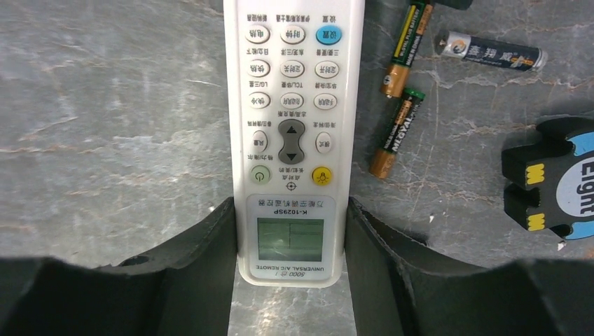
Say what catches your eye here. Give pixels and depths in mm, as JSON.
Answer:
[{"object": "white remote control", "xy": [291, 104], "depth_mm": 113}]

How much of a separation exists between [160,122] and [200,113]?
22 millimetres

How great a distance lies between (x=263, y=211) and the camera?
5.09 inches

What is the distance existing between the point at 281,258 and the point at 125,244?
0.339 ft

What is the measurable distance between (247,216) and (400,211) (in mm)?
82

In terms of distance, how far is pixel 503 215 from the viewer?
15.8 cm

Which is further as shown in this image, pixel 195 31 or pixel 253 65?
pixel 195 31

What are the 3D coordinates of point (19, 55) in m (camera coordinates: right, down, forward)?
(-0.130, -0.054, 0.142)

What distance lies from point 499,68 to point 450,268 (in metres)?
0.11

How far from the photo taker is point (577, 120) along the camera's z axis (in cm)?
13.4

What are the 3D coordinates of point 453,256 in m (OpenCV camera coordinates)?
(0.088, 0.049, 0.168)

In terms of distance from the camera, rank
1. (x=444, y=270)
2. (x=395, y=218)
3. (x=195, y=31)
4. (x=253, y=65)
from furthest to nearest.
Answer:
(x=395, y=218), (x=195, y=31), (x=253, y=65), (x=444, y=270)

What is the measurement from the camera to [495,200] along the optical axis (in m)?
0.15

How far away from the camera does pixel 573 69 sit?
13.1 cm

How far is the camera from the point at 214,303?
0.10m

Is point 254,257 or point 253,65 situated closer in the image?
point 253,65

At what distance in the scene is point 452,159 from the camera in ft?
0.49

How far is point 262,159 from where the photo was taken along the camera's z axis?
0.12m
